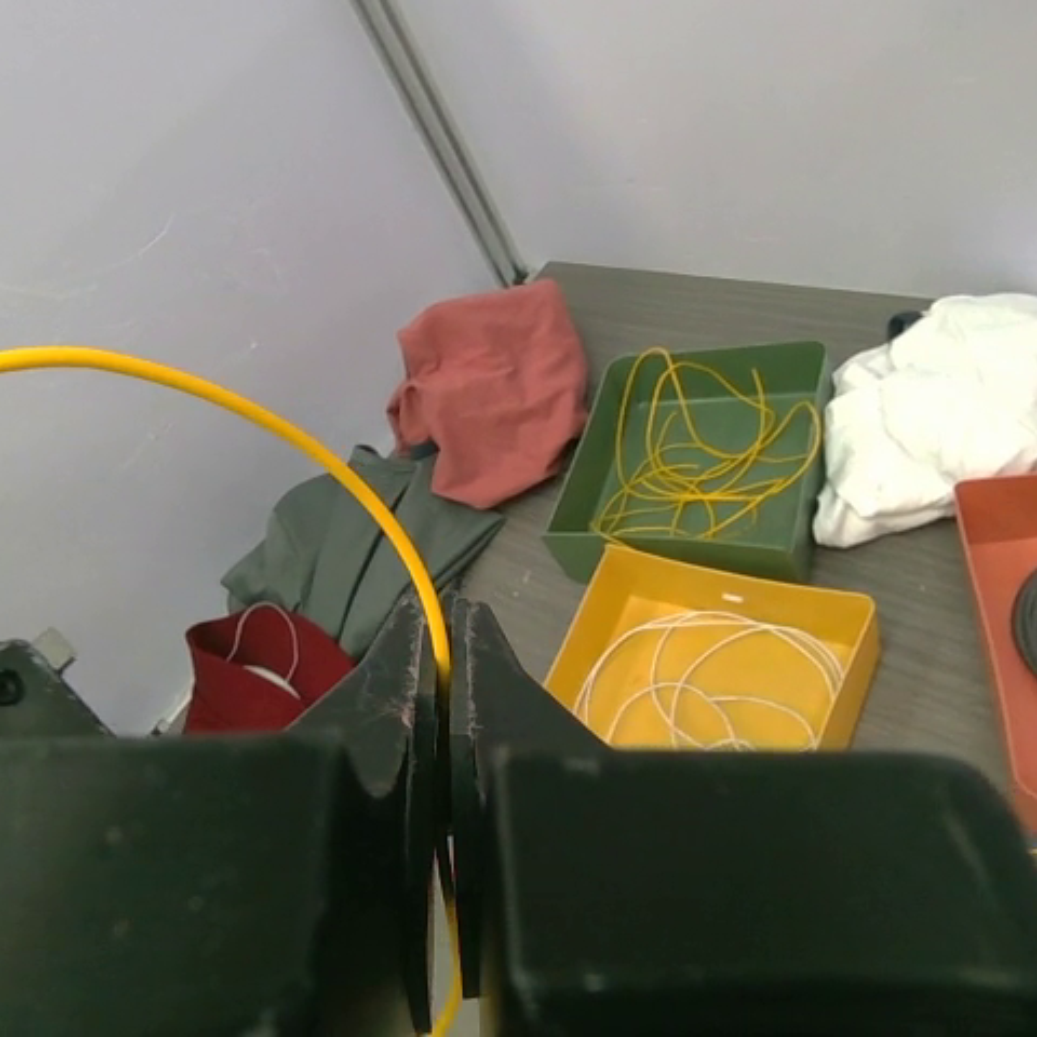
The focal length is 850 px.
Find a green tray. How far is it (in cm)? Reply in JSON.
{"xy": [737, 545], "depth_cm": 55.3}
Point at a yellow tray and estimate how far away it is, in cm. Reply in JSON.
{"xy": [638, 588], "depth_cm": 62.6}
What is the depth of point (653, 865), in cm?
3.1
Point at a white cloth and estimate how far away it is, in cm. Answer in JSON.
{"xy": [1003, 383], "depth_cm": 54.2}
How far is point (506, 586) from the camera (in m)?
0.71
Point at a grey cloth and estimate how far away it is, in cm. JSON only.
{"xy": [325, 562], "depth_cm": 73.0}
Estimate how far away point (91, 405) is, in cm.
73.1
